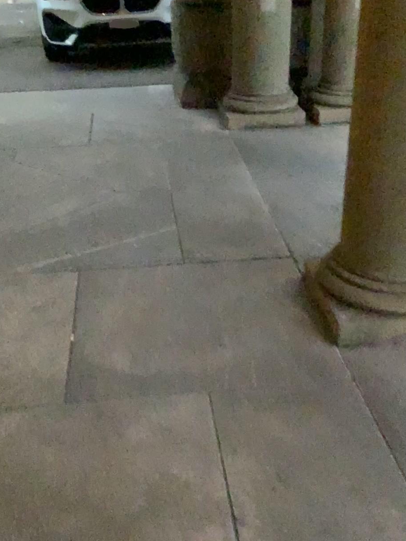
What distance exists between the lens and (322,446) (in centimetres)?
213

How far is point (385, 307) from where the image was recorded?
8.67 feet

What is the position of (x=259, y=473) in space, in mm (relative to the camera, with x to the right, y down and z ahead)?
(163, 587, 2024)

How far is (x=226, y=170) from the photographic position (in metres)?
4.39

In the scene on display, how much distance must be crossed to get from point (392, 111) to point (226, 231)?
1354 millimetres

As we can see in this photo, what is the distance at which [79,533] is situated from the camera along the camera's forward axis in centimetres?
183

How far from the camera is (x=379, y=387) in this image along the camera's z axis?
2397 mm

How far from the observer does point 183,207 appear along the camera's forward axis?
387cm

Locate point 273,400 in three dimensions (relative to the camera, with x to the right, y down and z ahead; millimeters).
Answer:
(232, 432, 2337)

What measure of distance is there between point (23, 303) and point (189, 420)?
3.40ft

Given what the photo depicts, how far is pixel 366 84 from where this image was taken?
239 cm

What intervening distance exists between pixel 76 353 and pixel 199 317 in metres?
0.52

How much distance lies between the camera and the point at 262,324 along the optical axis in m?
2.78

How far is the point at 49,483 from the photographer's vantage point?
1995 millimetres

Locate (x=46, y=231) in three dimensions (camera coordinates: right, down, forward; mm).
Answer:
(-797, -201, 3620)

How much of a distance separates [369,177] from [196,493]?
1.26 m
